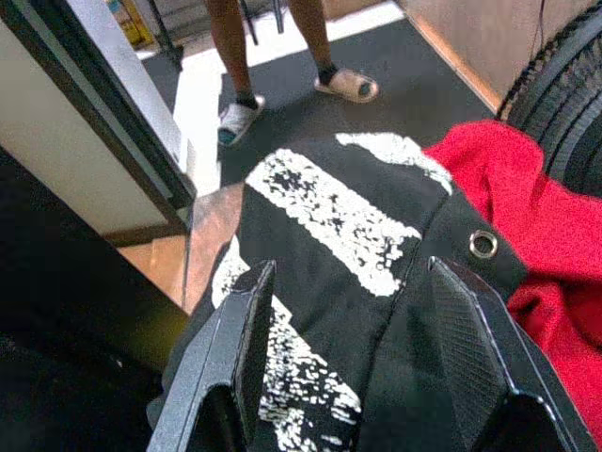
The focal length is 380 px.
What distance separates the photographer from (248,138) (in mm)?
1142

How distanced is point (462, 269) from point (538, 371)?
0.035 m

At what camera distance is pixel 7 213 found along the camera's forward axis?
0.244 meters

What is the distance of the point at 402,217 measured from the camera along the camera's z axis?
17.3 cm

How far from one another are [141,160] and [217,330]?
3.111ft

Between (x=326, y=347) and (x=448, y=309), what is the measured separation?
0.065 meters

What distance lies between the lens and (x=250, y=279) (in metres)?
0.101

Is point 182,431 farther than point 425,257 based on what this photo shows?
No

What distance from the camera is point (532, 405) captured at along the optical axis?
64mm

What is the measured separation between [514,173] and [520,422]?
168 mm

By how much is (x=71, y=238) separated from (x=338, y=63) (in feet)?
3.854

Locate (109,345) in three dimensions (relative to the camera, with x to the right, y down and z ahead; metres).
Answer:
(-0.153, 0.093, 0.300)

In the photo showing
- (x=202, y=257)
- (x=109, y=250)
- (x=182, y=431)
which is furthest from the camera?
(x=202, y=257)

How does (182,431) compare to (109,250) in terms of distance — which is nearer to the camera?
(182,431)

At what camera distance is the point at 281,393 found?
145 millimetres

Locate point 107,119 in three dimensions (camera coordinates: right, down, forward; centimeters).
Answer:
(-44.4, -24.2, 85.9)

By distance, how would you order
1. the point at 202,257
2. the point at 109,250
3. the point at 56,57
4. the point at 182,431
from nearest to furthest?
the point at 182,431 < the point at 109,250 < the point at 56,57 < the point at 202,257

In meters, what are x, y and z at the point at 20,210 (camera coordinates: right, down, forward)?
(-0.189, -0.011, 0.253)

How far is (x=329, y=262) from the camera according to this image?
170 millimetres

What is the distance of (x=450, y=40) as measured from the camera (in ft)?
3.667

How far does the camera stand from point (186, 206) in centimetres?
103.0

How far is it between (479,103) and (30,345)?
110.5cm
